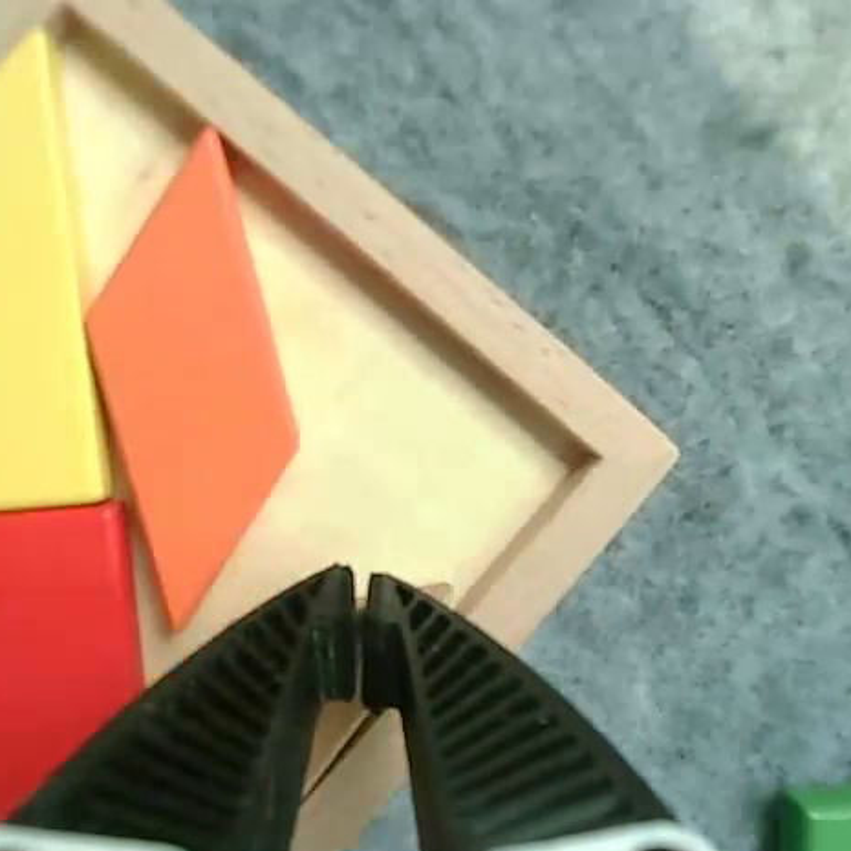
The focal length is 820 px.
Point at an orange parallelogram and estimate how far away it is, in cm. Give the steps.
Location: (189, 429)
Edge pixels: (103, 401), (277, 356)
Size in pixels = √((277 - 103)² + (401 - 356)²) = 180 px
Real size ≈ 2.5 cm
Depth = focal length · real size / size in pixels = 820 · 2.5 / 180 = 11.4 cm
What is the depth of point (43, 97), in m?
0.115
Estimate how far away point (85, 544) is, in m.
0.119
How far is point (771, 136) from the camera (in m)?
0.137
